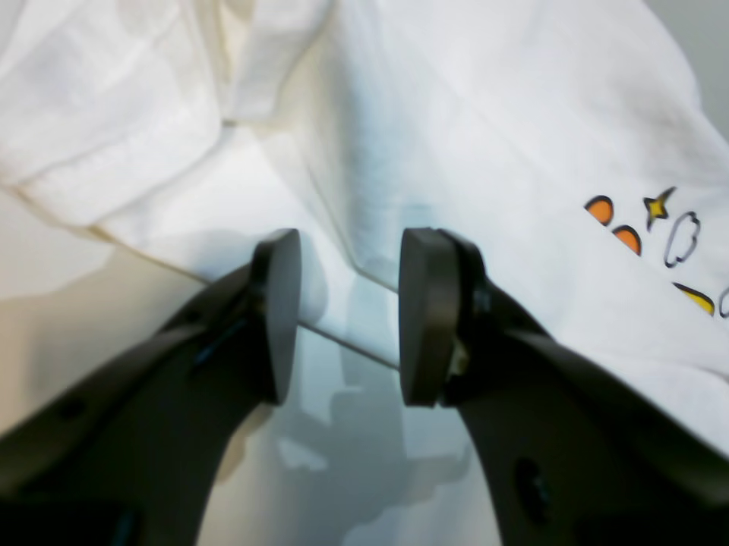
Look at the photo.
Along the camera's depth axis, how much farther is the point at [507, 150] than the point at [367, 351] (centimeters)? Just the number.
2.8
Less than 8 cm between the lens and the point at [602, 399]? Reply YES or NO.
YES.
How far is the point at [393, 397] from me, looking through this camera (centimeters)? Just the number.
18.2
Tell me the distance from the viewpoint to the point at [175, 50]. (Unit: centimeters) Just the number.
13.2
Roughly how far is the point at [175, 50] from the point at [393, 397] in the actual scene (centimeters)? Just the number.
15.4
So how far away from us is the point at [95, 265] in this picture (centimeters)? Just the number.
12.9
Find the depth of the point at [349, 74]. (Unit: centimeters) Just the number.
15.6
